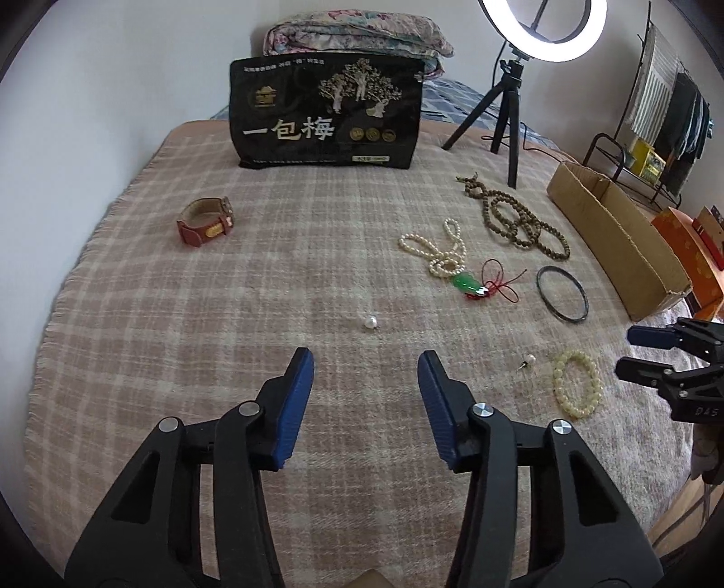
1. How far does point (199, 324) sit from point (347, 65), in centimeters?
30.4
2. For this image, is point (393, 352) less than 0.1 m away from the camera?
no
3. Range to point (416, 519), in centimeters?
11.4
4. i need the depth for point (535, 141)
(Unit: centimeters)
61.5
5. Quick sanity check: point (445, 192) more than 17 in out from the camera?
no
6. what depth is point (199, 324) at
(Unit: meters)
0.178
